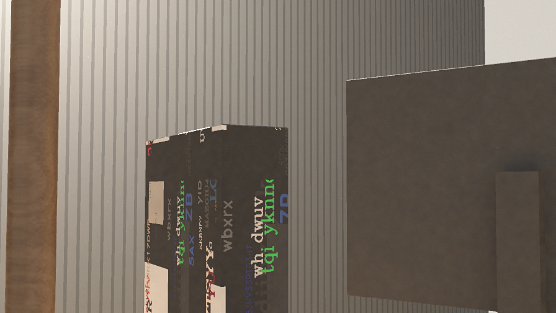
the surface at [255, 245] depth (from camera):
49.9cm
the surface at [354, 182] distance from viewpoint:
104.5cm
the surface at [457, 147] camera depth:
94.7cm
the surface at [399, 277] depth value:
99.2cm
